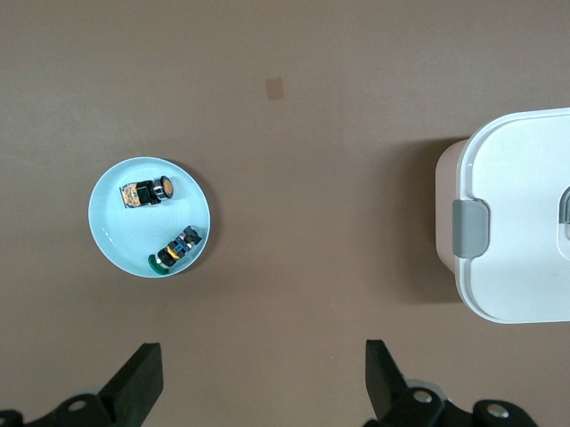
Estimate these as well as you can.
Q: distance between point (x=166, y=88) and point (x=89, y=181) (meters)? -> 0.188 m
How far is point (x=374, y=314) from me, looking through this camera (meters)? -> 0.556 m
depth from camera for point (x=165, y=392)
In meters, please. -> 0.590 m
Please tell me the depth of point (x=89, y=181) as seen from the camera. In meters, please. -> 0.532 m
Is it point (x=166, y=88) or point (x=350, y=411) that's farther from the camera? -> point (x=350, y=411)
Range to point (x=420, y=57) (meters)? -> 0.489 m
